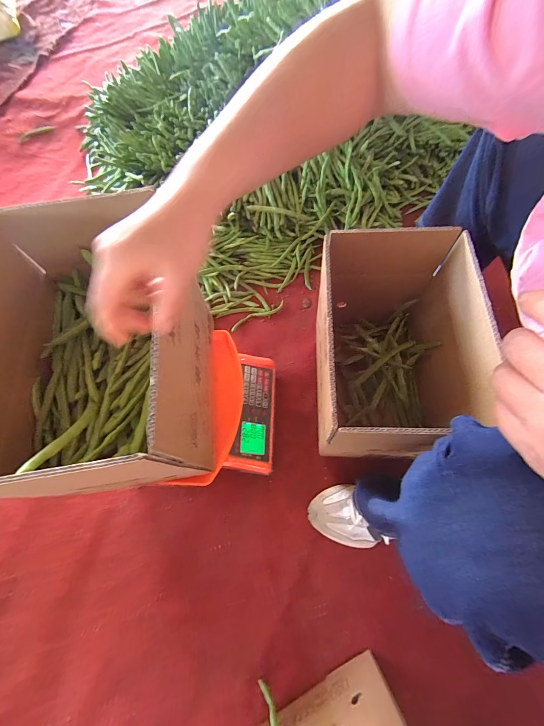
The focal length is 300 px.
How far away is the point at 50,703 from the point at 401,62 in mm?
931

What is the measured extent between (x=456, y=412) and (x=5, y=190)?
1528 mm

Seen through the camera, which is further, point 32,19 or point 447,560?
point 32,19

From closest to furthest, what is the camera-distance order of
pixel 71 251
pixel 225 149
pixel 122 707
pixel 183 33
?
pixel 225 149 → pixel 71 251 → pixel 122 707 → pixel 183 33

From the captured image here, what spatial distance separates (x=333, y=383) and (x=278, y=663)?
1.581 feet

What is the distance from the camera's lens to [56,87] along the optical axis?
126.4 centimetres

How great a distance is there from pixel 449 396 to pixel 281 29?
98.0cm

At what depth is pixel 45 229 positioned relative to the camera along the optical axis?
364 mm

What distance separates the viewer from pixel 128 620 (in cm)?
53.8

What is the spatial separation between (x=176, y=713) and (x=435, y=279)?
82.6 centimetres

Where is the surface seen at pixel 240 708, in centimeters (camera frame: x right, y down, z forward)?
(-4.8, 53.0, 48.1)

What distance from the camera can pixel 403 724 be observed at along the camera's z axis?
13.53 inches

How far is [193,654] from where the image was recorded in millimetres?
513

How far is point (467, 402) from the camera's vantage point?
43.3cm

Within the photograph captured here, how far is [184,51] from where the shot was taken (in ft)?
2.850

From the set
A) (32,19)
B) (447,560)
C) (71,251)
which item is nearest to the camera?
(447,560)

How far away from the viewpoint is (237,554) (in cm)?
56.8

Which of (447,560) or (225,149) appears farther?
(225,149)

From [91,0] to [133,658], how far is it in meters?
2.953

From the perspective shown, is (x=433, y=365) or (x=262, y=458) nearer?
(x=433, y=365)

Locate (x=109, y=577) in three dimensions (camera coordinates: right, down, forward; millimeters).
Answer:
(-295, 389, 563)

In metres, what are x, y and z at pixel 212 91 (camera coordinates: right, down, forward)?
(-0.162, -0.750, 0.807)

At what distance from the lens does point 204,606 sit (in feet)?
1.769
